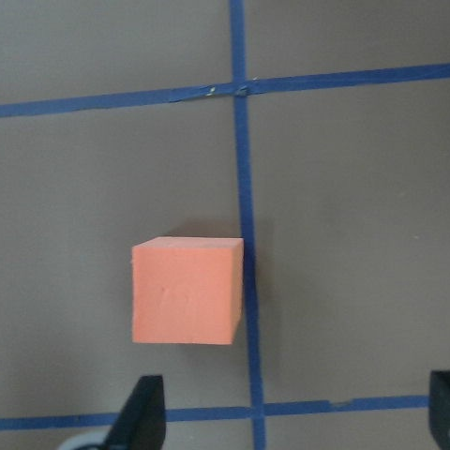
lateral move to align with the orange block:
left 57 mm
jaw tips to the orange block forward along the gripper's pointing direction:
102 mm
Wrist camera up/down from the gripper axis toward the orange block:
up
